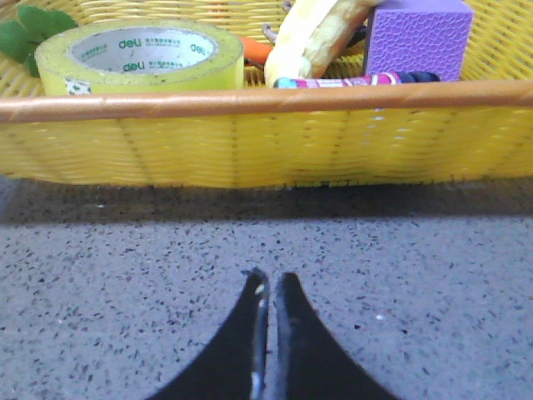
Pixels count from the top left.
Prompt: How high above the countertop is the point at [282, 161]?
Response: around 32 millimetres

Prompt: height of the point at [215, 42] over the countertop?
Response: around 55 millimetres

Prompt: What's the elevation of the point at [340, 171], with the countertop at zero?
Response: around 21 millimetres

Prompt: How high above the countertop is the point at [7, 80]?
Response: around 30 millimetres

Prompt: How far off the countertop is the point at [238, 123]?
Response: around 59 millimetres

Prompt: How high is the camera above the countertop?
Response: around 137 millimetres

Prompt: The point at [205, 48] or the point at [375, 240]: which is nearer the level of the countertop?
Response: the point at [375, 240]

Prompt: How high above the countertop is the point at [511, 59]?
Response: around 27 millimetres

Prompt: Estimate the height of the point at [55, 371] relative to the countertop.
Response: around 0 millimetres

